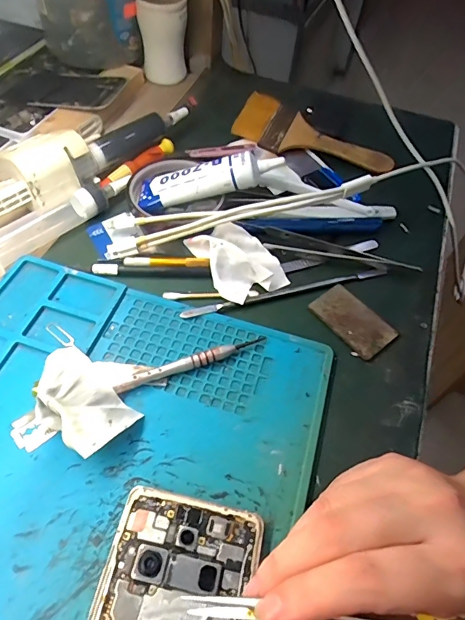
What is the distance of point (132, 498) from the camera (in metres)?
0.231

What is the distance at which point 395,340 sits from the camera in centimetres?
30.9

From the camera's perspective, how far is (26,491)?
23.5 centimetres

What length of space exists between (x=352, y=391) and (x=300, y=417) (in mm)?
45

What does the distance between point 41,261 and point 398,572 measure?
29.9 centimetres

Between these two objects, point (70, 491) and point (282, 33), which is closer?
point (70, 491)

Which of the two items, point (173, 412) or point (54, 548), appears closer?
point (54, 548)

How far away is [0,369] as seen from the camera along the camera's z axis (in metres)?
0.276

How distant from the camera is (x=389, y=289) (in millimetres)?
337

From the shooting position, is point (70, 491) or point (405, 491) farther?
point (70, 491)

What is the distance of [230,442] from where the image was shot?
0.849ft

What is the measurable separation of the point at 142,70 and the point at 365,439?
46.4cm

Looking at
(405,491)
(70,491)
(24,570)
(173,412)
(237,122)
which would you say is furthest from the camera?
(237,122)

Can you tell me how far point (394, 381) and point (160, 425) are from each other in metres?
0.160

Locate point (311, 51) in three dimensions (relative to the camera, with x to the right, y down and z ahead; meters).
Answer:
(0.190, -0.625, 1.024)

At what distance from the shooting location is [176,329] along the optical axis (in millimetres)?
304

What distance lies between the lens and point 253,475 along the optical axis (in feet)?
0.816

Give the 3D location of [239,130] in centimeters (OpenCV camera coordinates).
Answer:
(0.7, -18.5, 43.6)

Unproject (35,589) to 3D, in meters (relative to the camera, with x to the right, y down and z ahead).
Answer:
(-0.097, 0.138, 0.209)

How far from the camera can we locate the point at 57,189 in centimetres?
34.7

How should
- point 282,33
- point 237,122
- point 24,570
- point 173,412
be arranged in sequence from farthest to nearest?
point 282,33 > point 237,122 > point 173,412 > point 24,570

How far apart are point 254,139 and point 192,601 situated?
390 mm

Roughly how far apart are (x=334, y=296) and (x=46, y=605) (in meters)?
0.259
